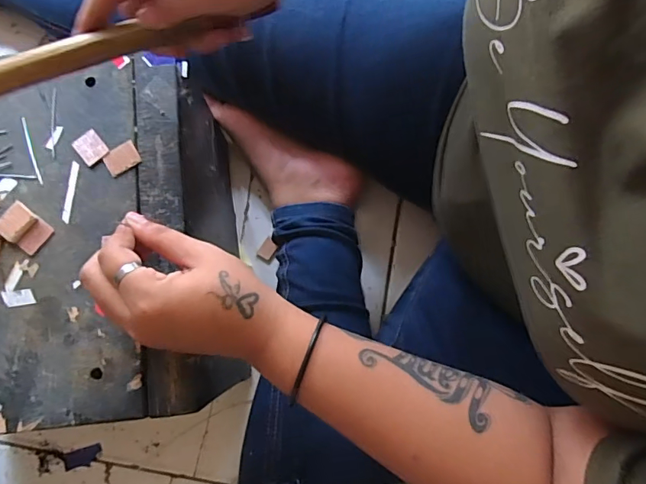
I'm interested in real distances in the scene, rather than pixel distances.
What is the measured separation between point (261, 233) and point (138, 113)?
22.3 cm

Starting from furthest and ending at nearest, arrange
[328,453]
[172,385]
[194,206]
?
[194,206] > [328,453] > [172,385]

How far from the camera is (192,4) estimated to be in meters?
0.259

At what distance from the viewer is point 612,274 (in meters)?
0.177

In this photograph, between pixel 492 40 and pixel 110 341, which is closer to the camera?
pixel 492 40

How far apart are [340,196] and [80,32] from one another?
279 millimetres

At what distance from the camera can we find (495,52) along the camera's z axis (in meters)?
0.216

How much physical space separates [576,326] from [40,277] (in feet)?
1.097

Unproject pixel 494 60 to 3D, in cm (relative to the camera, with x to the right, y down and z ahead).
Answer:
(8.2, -8.6, 21.7)

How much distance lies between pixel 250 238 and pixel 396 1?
0.289m

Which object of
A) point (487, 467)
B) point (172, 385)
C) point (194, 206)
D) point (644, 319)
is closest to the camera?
point (644, 319)

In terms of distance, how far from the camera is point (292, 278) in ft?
1.491

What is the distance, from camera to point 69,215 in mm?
330

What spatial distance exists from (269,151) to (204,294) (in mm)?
262

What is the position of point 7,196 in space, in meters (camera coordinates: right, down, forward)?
(-0.230, -0.033, 0.333)

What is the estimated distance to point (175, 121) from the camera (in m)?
0.341

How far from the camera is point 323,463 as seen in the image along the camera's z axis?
0.350 metres

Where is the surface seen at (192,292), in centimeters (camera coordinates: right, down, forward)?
(-7.4, 2.8, 25.9)

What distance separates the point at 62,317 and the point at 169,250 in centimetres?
10.4

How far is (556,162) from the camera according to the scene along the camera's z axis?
0.188 m

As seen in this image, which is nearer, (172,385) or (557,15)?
(557,15)

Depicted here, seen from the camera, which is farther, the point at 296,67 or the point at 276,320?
the point at 296,67

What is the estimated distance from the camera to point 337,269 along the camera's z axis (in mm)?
457
